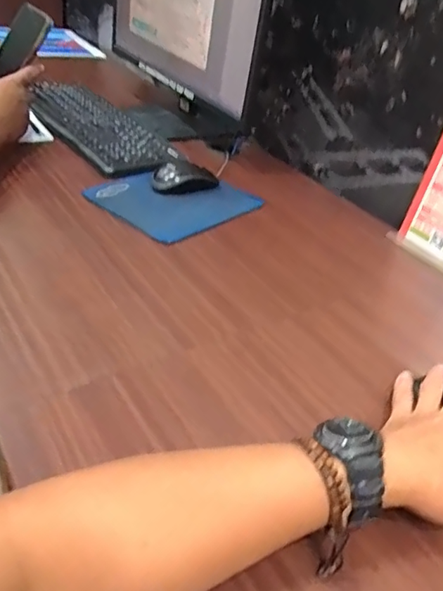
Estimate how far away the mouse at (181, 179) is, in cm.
74.9
